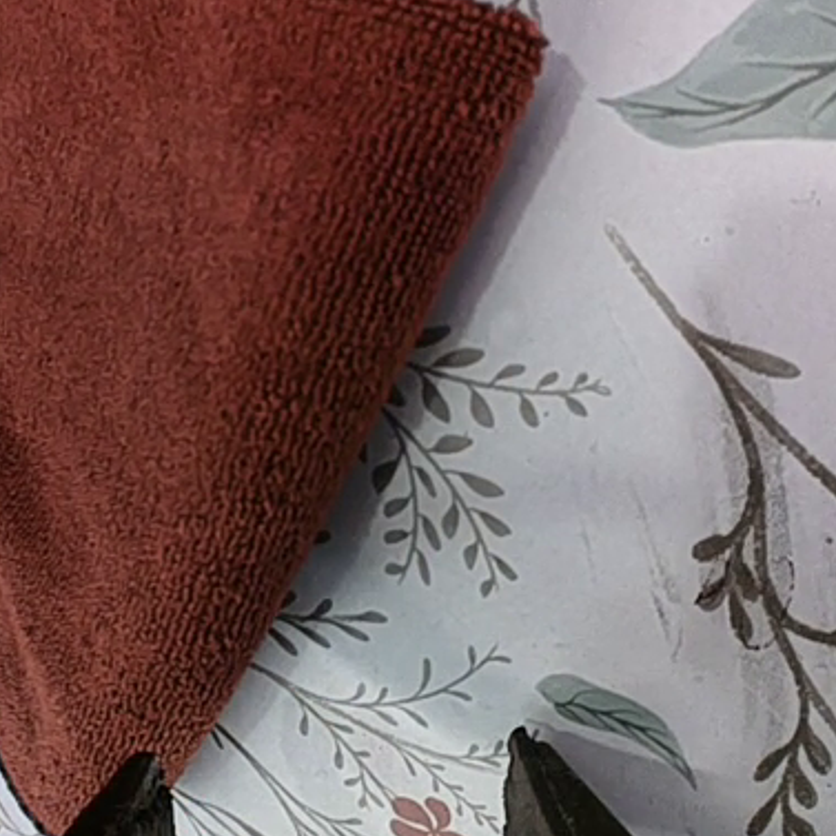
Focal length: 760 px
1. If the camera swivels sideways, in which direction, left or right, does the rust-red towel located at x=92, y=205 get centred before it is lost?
left
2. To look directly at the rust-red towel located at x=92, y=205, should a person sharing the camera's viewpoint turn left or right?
left
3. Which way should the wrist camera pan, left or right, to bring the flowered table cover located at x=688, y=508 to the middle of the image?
right
